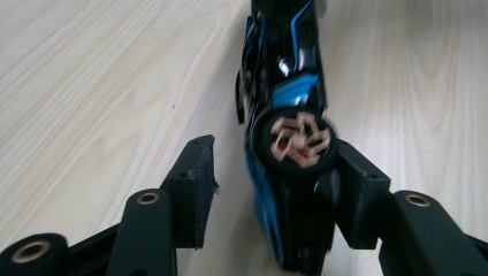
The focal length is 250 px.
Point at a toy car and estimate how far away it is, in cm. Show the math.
Pixel: (291, 142)
Edge pixels: (246, 144), (332, 129)
Size in the image = sqrt((332 - 246)^2 + (144 - 129)^2) = 87 px
Actual size ≈ 2.6 cm
Distance = focal length * actual size / size in the image = 250 * 2.6 / 87 = 7.5 cm
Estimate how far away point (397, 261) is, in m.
0.062
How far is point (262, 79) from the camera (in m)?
0.084
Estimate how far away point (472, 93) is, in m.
0.152
